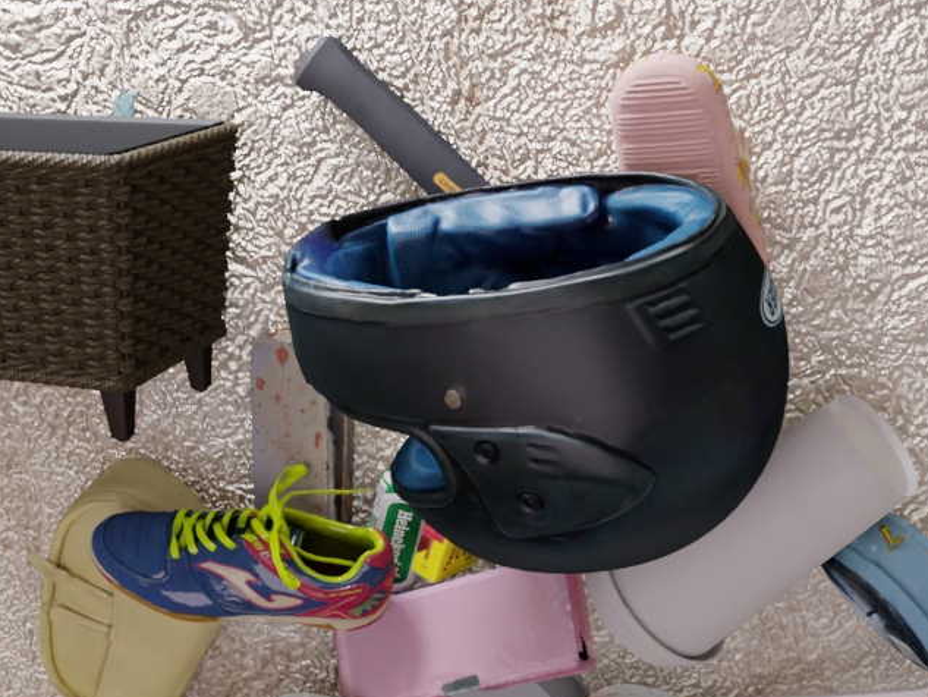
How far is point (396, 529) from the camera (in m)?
1.06
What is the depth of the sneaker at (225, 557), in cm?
104.2
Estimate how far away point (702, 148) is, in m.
0.88
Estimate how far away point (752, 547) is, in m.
0.89
